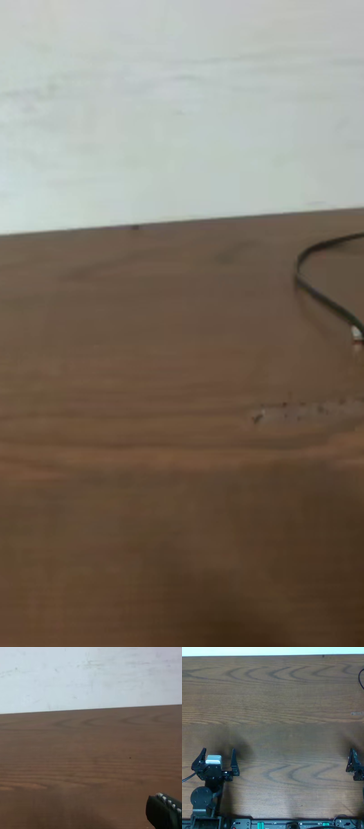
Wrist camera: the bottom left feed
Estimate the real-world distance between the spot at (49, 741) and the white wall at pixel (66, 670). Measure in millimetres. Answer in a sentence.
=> The vector from the spot at (49, 741) to the white wall at pixel (66, 670) has a length of 239 millimetres.
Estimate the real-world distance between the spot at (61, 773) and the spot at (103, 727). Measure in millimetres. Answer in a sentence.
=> The vector from the spot at (61, 773) to the spot at (103, 727) has a length of 209 millimetres.
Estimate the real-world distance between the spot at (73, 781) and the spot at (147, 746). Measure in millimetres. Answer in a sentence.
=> The vector from the spot at (73, 781) to the spot at (147, 746) has a length of 202 millimetres.
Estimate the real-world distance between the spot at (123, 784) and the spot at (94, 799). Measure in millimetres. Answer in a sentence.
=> The vector from the spot at (123, 784) to the spot at (94, 799) has a length of 63 millimetres.
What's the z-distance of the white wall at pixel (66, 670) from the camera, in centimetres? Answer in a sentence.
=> Looking through the camera, the white wall at pixel (66, 670) is about 54.1 centimetres away.
